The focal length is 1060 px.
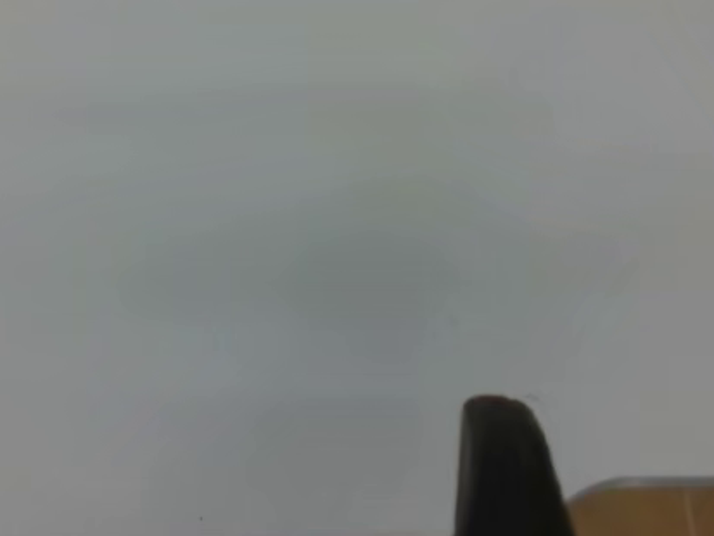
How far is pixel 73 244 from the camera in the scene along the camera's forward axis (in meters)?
0.507

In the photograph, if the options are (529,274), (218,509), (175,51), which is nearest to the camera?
(218,509)

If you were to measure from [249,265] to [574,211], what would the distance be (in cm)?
16.1

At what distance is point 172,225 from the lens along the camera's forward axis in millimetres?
513

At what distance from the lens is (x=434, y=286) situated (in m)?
0.505

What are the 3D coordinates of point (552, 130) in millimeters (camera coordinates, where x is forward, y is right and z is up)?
(541, 99, 70)

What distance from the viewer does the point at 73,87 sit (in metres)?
0.542

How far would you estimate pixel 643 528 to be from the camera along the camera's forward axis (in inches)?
55.39

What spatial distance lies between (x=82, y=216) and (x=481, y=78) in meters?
0.216

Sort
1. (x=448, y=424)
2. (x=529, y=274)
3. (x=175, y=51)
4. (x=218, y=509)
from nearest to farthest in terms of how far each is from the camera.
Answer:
(x=448, y=424)
(x=218, y=509)
(x=529, y=274)
(x=175, y=51)

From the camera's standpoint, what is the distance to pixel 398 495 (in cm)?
46.4

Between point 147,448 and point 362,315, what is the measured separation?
11.5cm

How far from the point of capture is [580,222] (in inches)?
20.50

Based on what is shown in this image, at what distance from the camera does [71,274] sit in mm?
501

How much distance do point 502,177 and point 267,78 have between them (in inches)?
5.20

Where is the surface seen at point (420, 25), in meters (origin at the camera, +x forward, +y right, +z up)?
(0.564, 0.034, 0.130)

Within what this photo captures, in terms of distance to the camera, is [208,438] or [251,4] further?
[251,4]

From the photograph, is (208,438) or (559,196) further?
(559,196)

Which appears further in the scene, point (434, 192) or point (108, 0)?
point (108, 0)

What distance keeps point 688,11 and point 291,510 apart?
0.337m

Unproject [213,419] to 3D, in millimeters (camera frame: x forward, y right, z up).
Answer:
(476, -64, -68)

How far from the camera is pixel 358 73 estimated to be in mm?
551

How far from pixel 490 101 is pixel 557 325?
125 mm
